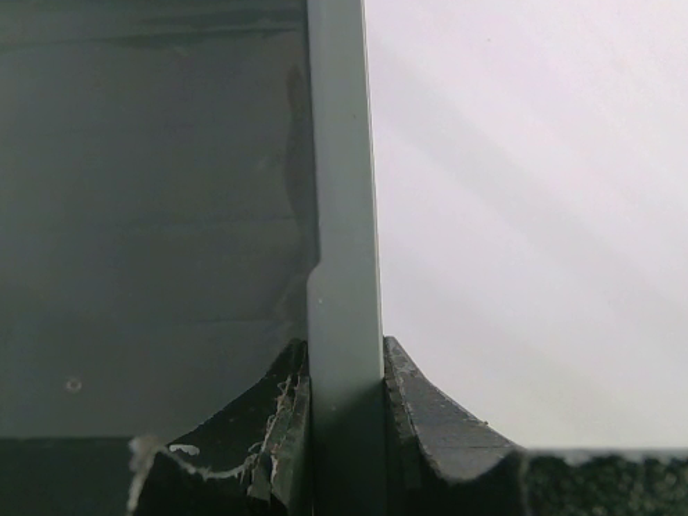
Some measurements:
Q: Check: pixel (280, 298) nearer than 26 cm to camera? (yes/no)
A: Yes
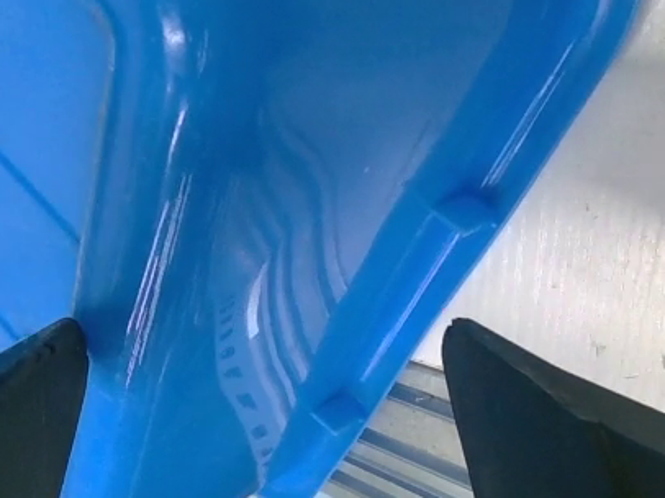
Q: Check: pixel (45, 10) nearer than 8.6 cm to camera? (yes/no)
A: No
